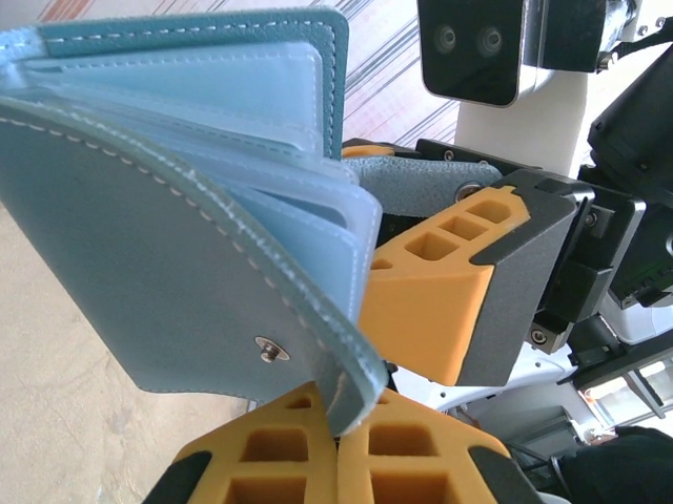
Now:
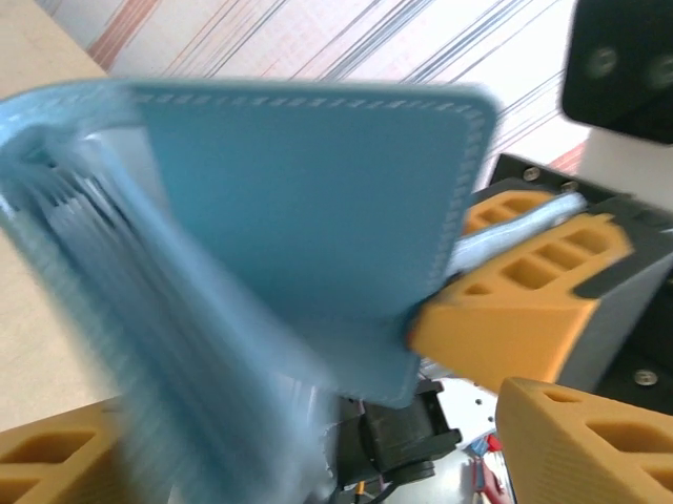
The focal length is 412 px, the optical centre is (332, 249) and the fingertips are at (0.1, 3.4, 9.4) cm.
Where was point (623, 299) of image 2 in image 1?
[523, 264]
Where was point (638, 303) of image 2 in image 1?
[545, 267]
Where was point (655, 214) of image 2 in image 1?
[556, 181]
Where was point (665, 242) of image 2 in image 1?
[563, 206]
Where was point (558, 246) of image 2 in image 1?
[464, 218]
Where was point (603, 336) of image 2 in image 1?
[512, 302]
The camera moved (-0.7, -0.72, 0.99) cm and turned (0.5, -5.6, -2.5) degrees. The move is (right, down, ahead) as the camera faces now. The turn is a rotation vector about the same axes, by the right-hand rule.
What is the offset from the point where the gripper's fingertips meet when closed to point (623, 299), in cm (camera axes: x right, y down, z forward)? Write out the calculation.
In image 1: (523, 264)
Lens distortion: small
Corrected for the turn = (523, 264) rotated by (-0.5, 5.6, 2.5) degrees = (574, 278)
Shift in x = 574 - 623 = -49 px
Pixels from centre = 574 - 332 = 242 px
Depth = (focal length * move right - pixels from centre * move ahead) / shift = (412 * (-0.7) - 242 * 0.99) / (-49) = (-288.4 - 239.58) / (-49) = -527.98 / (-49) = 10.8 cm
Right of the camera = (x - centre x) * depth / focal length = (623 - 332) * 10.8 / 412 = 7.6 cm
Down from the camera = (y - centre y) * depth / focal length = (299 - 249) * 10.8 / 412 = 1.3 cm
From the fingertips = (right, down, depth) - fingertips = (7.6, 1.3, 10.8) - (0.1, 3.4, 9.4) = (7.5, -2.1, 1.4) cm
Would closing now pinch that exact spot? no
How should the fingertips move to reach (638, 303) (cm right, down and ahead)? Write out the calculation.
In image 1: (545, 267)
Lens distortion: too large to triangulate
Estimated depth ≈ 11.1 cm
Right of the camera ≈ 8.4 cm
Down from the camera ≈ 1.5 cm
From the fingertips = (right, down, depth) - fingertips = (8.4, 1.5, 11.1) - (0.1, 3.4, 9.4) = (8.3, -1.9, 1.7) cm
Would closing now pinch that exact spot? no
